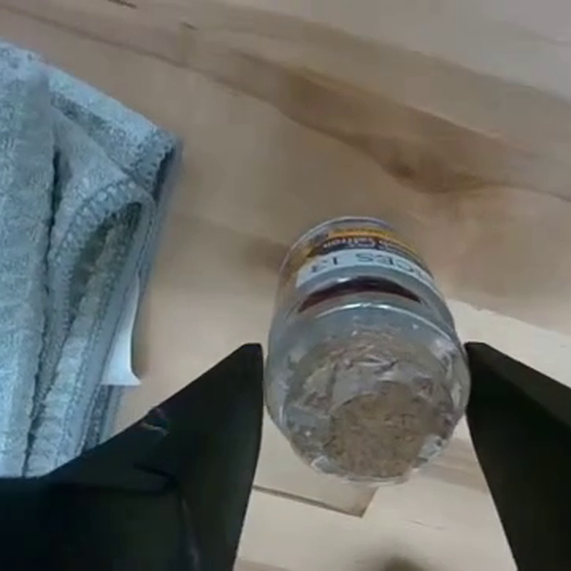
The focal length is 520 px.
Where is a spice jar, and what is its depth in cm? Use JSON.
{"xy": [365, 367], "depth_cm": 9.0}
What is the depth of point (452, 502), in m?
0.178
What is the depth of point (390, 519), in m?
0.181
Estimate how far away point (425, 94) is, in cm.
12.6
